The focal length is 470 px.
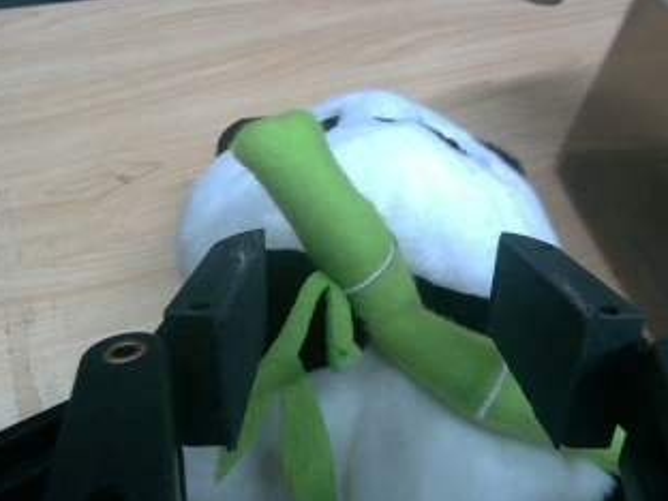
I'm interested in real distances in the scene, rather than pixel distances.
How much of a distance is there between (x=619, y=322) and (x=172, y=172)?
250 millimetres

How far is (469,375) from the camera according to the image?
0.334 ft

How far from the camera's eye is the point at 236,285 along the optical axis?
0.082 m

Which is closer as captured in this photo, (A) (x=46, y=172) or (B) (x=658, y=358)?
(B) (x=658, y=358)

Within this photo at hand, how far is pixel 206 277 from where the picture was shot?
3.30 inches

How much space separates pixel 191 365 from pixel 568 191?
0.284 m

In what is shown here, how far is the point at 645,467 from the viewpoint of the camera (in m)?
0.064

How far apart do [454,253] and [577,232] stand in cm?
16.5

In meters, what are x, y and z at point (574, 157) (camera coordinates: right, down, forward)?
(0.156, -0.060, 0.299)

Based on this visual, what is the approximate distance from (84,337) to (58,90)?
0.183 meters

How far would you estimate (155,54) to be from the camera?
0.334 metres

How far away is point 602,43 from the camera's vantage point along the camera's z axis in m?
0.405

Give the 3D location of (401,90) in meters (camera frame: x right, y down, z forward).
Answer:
(0.049, -0.115, 0.336)

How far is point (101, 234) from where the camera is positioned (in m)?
0.242

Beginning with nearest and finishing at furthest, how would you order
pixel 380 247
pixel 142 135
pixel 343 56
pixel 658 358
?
pixel 658 358 → pixel 380 247 → pixel 142 135 → pixel 343 56

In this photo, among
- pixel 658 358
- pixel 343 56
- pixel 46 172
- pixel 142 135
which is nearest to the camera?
pixel 658 358

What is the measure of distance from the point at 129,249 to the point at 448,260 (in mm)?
168

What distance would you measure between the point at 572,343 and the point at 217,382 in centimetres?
5.7

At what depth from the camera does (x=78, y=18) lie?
352 millimetres

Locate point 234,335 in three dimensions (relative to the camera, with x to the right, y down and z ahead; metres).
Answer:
(-0.017, 0.014, 0.079)

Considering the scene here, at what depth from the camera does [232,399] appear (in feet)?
0.251

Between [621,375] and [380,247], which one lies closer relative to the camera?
[621,375]

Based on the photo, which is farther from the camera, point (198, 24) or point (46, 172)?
point (198, 24)
